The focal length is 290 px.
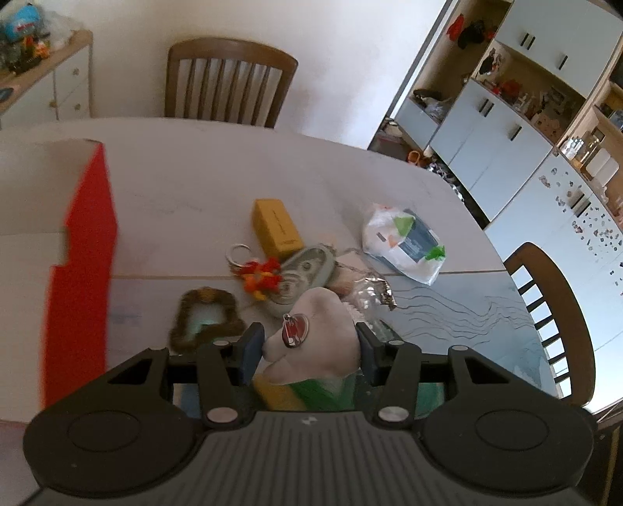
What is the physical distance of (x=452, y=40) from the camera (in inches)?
79.07

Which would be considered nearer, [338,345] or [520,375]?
[338,345]

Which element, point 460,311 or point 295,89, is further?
point 295,89

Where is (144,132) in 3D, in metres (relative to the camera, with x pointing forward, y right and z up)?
(0.363, -0.249, 0.195)

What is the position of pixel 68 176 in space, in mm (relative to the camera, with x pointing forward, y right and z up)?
(186, -213, 74)

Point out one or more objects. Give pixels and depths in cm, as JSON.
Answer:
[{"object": "tabletop", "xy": [187, 187], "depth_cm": 32.5}, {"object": "round red badge", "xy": [295, 330], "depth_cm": 13.0}]

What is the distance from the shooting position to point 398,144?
2.618 meters

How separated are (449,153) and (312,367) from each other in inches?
101.45

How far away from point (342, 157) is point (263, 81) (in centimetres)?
65.8

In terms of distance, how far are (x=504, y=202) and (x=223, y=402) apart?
2.238m

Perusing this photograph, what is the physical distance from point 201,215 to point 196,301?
0.372 feet

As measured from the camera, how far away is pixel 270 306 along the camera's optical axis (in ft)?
0.827

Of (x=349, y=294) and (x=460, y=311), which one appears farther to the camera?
(x=460, y=311)

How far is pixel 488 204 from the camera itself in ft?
6.163

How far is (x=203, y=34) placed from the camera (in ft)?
2.410

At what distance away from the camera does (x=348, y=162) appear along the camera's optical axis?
1.577ft

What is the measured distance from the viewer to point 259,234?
306 mm

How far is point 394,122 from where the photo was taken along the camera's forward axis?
8.828 feet
